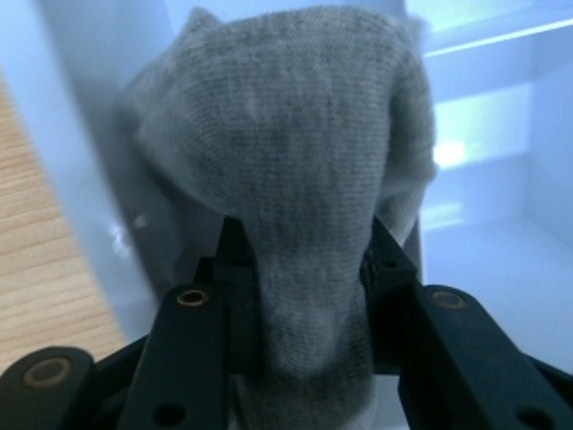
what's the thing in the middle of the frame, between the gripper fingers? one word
Sock

From where this photo was taken, how far away is the grey knitted sock at 301,153 in inches? Number only.
2.7

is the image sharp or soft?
Soft and a bit blurry

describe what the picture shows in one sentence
A black two-fingered gripper has a grey knitted sock between its fingers, over a white compartmented container on a light wood surface.

Distance of the spot at 305,314 from the lens in inches? Number only.
2.9

How far apart are the grey knitted sock at 301,153 and the spot at 502,343 in real space, point to point in inches? Number only.
1.7

how about the spot at 335,318, is it farther than 5 in from the camera
No.

